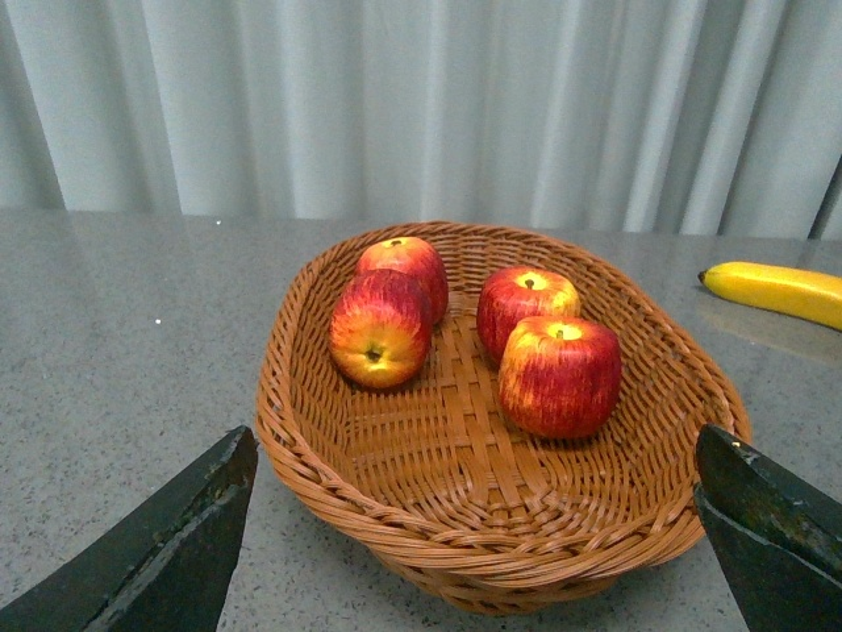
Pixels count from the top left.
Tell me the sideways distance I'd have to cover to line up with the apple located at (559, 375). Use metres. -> Right 0.063 m
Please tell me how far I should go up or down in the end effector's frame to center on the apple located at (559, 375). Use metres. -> Down 0.089 m
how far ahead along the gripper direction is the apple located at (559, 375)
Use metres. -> 0.143 m
